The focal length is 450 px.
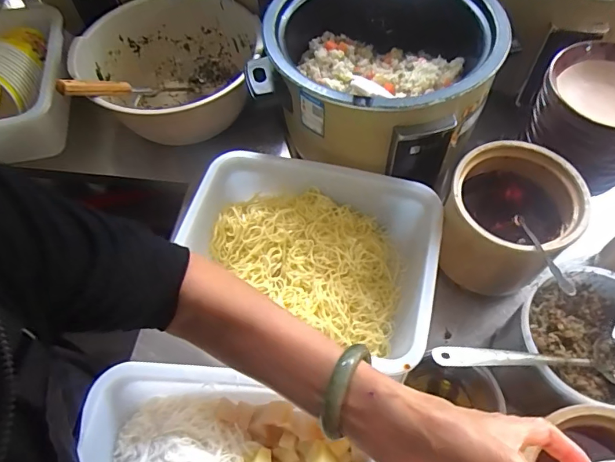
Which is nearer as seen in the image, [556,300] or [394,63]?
[556,300]

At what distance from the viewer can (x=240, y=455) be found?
53.5 centimetres

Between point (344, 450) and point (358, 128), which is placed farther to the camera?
point (358, 128)

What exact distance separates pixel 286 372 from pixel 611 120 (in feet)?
1.821

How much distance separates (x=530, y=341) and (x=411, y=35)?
56.4cm

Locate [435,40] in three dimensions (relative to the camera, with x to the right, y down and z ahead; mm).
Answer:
(227, -338, 790)

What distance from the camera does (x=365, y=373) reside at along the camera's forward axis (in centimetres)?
30.4

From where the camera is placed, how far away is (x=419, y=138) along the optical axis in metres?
0.575

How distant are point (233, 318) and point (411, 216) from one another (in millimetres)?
374

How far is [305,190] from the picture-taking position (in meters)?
0.683

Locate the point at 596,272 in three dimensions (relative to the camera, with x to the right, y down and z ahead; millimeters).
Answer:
(335, 48, 524)

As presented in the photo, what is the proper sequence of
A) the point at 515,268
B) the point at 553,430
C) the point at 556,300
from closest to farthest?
1. the point at 553,430
2. the point at 556,300
3. the point at 515,268

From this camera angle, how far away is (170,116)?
713 mm

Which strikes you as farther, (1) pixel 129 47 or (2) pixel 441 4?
(1) pixel 129 47

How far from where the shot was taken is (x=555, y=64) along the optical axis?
635 millimetres

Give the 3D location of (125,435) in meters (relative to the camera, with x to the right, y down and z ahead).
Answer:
(-0.214, 0.239, 0.537)

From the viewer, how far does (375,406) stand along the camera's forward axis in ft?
0.949

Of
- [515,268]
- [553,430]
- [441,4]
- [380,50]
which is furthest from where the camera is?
[380,50]

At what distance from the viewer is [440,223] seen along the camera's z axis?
23.77 inches

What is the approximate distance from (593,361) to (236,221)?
48.1cm

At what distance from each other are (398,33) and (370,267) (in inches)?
17.02

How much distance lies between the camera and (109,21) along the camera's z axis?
2.654ft

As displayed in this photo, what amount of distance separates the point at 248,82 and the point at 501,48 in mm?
343
